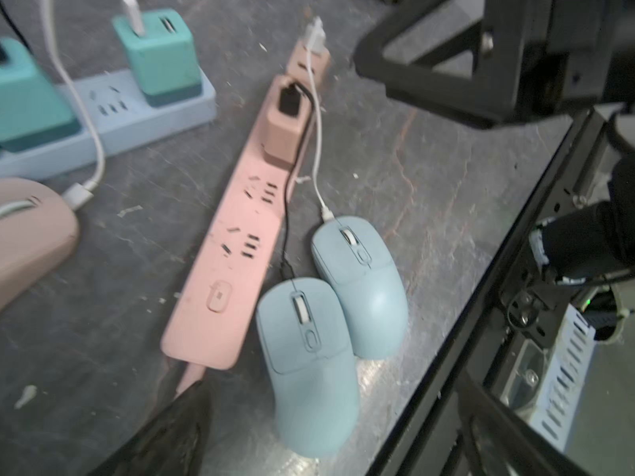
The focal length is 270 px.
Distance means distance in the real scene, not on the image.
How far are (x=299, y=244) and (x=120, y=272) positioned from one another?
0.417 ft

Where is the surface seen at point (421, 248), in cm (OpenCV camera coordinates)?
(10.3, 0.9, 25.7)

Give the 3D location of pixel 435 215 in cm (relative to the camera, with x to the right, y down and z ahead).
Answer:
(12.4, -2.2, 27.3)

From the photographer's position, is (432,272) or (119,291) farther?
(432,272)

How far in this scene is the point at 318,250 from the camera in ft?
0.691

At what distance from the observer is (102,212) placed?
0.668ft

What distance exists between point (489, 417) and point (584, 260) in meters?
0.262

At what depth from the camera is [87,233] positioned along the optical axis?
19.7 centimetres

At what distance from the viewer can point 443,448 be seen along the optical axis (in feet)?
0.658

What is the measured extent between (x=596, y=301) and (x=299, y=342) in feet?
1.144

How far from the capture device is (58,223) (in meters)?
0.177

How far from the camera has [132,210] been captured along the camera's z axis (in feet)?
0.684

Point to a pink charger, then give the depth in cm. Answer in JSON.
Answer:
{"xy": [287, 132], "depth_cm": 17.9}

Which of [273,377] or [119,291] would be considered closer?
[273,377]

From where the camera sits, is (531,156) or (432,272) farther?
(531,156)

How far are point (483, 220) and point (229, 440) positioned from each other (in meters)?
0.300

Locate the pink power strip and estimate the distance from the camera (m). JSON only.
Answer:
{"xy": [234, 246], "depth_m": 0.188}

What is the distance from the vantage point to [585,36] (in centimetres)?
9.4

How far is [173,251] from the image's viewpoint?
0.206 metres
